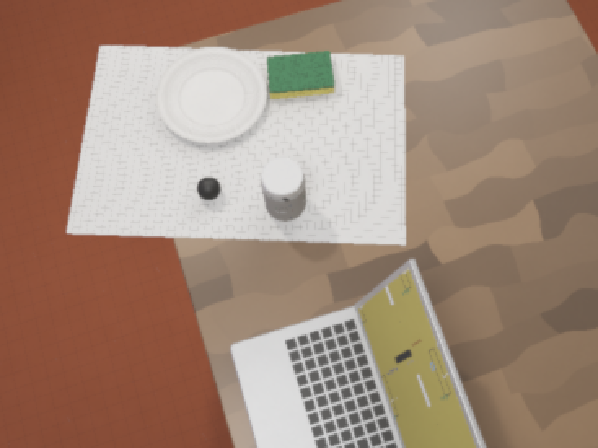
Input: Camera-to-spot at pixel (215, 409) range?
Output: About 192.1 cm.
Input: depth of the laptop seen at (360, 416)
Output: About 97.8 cm.
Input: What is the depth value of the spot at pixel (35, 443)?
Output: About 190.6 cm.
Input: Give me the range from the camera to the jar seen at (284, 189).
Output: About 100.0 cm.
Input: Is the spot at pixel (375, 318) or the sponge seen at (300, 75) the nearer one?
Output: The spot at pixel (375, 318).
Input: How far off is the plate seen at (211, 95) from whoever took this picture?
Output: About 118.3 cm.
